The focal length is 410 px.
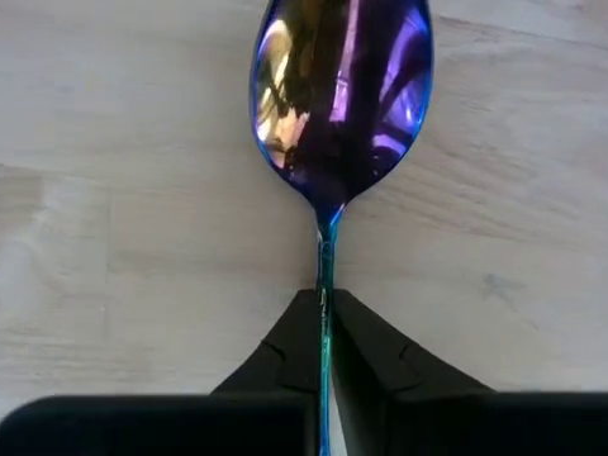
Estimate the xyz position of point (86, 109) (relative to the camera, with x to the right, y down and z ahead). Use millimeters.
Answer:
(-49, -27, 90)

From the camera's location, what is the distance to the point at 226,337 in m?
0.115

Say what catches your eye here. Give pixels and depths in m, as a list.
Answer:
- iridescent purple-and-gold metal spoon [341,108]: 0.089 m

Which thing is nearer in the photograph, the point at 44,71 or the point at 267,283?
the point at 44,71

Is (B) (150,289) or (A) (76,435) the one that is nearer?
(A) (76,435)

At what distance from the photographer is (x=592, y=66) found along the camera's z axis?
0.311 feet

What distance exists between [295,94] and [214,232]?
39mm

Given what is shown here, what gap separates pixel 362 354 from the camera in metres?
0.071

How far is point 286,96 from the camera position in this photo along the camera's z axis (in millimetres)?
89

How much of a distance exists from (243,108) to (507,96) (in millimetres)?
60

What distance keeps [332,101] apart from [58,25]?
6.0 cm

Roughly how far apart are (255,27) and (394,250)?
0.206 ft

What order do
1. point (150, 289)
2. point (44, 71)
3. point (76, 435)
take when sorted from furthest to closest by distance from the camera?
point (150, 289) → point (44, 71) → point (76, 435)

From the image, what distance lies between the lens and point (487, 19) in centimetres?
9.0

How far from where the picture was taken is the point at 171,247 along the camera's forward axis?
0.104 m

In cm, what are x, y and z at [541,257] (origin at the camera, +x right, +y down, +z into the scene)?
(6.3, 0.8, 11.2)

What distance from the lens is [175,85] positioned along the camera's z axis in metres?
0.090

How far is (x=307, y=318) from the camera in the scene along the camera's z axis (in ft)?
0.281
